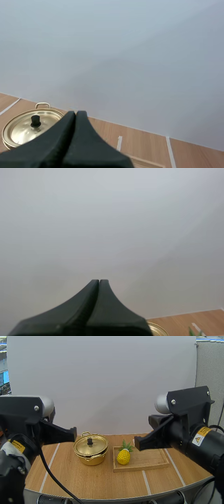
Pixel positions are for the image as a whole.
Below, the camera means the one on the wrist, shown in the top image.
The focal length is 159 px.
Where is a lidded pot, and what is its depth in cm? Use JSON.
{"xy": [32, 126], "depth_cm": 42.6}
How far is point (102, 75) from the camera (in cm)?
54.9
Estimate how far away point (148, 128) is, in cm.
57.6
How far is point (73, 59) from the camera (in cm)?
55.5
